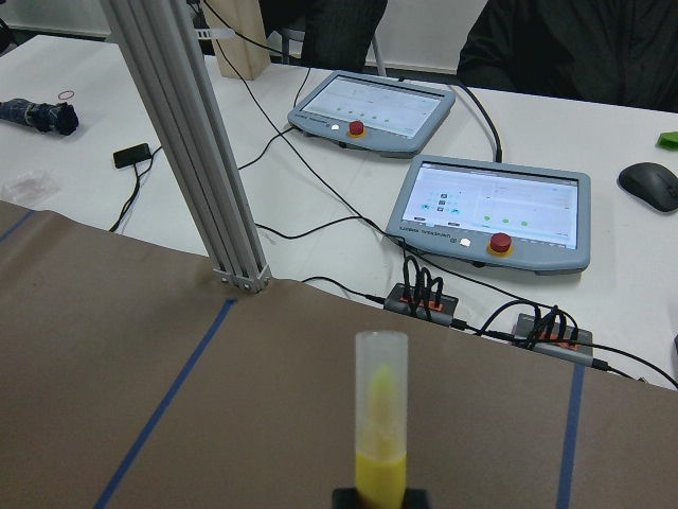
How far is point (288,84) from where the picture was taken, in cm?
116.0 centimetres
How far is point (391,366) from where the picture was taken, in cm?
14.7 centimetres
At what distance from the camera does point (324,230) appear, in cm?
83.1 centimetres
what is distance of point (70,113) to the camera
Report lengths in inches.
42.9 inches
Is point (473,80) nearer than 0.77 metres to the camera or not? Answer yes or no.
no
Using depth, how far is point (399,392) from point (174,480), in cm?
41.4 centimetres
